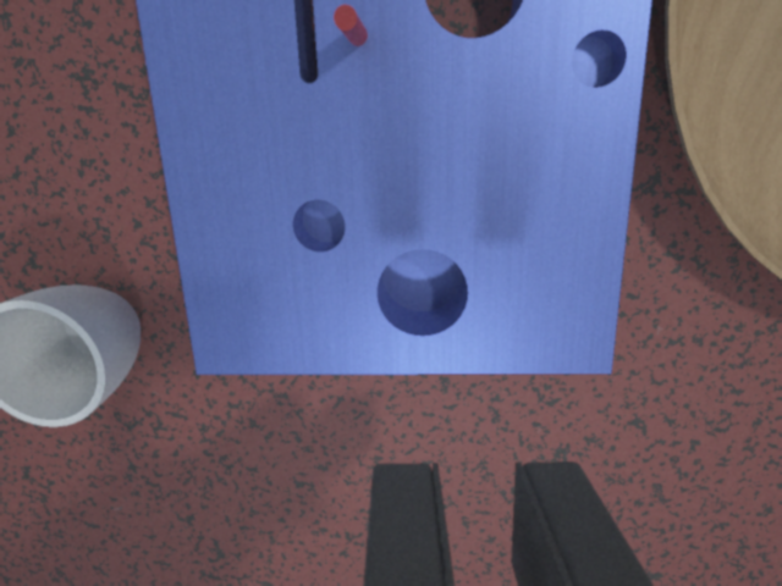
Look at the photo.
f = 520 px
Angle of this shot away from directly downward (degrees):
18 degrees
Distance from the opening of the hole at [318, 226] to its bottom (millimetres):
16 mm
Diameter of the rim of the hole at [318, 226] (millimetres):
18 mm
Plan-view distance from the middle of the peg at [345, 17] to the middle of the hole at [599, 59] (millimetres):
73 mm
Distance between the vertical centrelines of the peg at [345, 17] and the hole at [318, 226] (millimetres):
61 mm
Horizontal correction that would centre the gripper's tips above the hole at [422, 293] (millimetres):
23 mm
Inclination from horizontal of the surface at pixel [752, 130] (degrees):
1 degree
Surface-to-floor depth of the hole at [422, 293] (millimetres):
26 mm
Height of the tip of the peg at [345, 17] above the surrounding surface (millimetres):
27 mm
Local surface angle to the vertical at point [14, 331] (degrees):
7 degrees
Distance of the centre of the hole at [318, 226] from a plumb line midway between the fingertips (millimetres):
64 mm
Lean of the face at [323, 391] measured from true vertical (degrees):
90 degrees
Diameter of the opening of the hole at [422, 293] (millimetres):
32 mm
